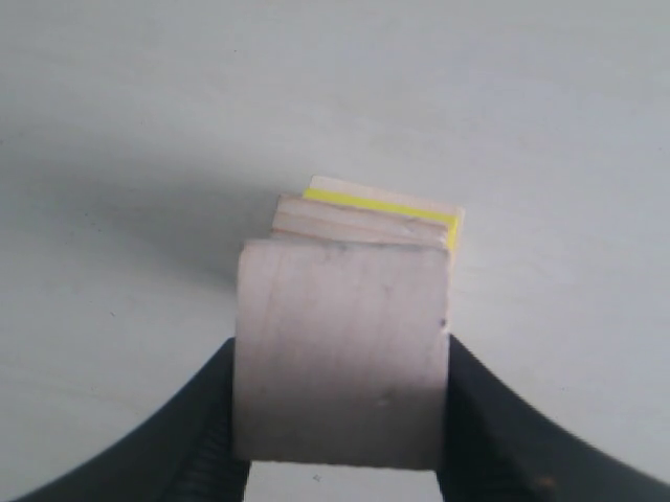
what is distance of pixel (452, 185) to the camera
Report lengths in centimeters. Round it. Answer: 33 cm.
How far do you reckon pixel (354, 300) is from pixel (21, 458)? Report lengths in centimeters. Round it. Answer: 36 cm.
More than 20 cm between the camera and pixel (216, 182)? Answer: Yes.
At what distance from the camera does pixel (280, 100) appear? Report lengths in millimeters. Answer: 350 mm.
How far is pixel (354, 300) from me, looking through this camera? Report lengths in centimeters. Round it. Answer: 10 cm.
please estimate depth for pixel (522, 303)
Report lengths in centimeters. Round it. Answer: 33 cm.
